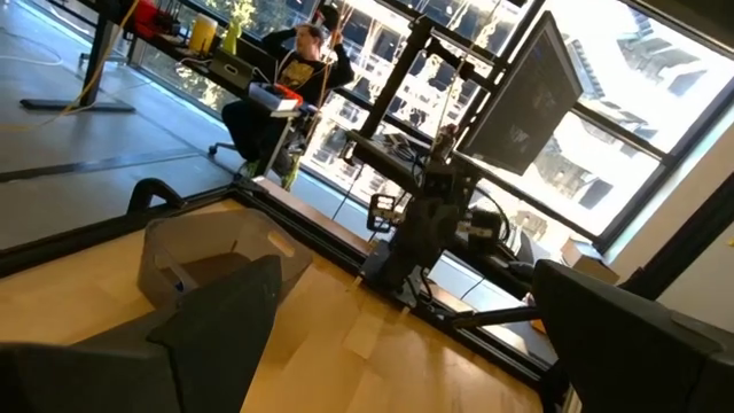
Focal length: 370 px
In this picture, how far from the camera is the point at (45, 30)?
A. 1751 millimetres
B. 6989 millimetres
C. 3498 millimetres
C
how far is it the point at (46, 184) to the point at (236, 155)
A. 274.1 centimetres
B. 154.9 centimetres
B
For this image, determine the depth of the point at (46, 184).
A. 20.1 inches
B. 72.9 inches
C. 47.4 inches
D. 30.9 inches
B
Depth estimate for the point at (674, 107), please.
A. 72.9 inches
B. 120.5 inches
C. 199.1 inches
B
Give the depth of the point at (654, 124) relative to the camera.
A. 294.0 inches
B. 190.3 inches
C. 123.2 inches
C
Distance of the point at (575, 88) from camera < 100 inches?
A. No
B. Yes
B
